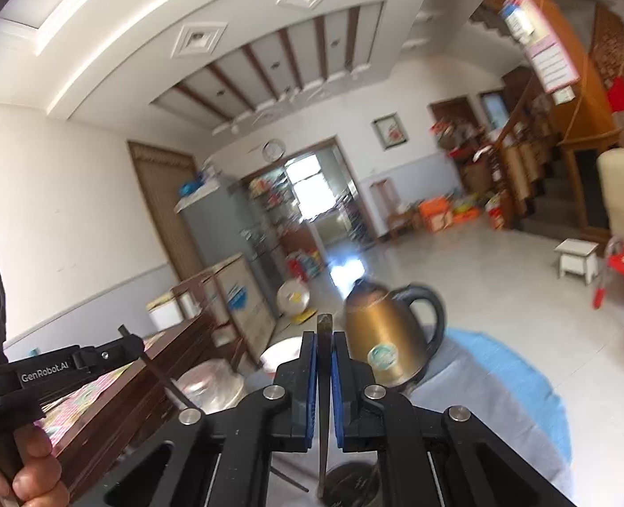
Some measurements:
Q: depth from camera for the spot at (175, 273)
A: About 2534 mm.
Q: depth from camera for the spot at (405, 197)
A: About 4526 mm.
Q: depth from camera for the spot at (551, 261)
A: About 1572 mm.
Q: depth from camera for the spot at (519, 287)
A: About 1541 mm.
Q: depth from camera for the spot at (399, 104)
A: About 4225 mm.
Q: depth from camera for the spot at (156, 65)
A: About 1657 mm.
